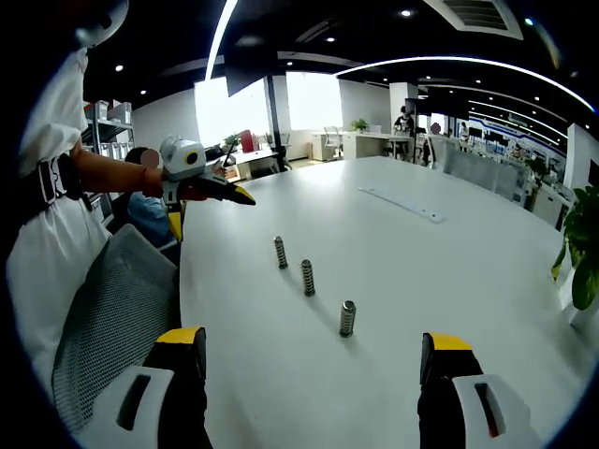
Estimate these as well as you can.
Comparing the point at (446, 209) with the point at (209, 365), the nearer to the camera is the point at (209, 365).
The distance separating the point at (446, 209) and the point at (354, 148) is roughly three hundred sixty-six centimetres.
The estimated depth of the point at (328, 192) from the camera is sixty-three centimetres.
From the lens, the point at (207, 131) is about three hundred thirty-eight centimetres away.
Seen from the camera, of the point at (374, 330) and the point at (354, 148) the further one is the point at (354, 148).
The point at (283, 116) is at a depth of four hundred one centimetres.
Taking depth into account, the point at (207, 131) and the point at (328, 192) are four hundred eleven centimetres apart.
